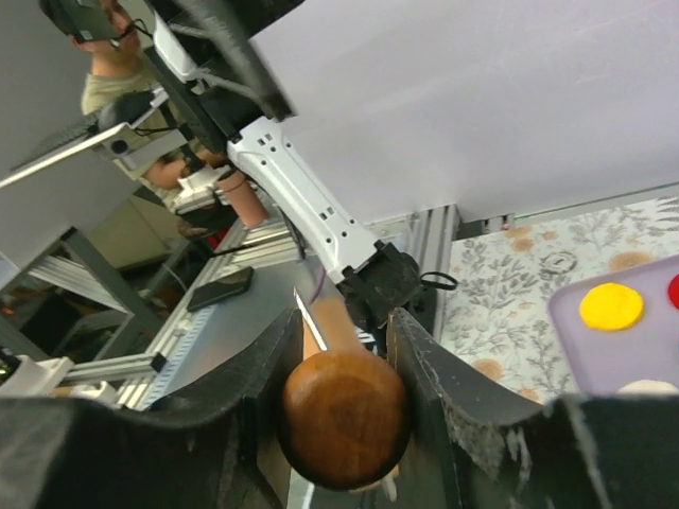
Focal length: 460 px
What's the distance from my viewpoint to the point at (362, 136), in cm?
76

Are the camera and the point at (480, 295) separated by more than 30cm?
Yes

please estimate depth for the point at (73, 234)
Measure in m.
2.20

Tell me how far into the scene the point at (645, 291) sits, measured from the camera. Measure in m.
0.49

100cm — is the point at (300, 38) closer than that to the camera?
Yes

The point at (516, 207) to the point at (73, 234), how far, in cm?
212

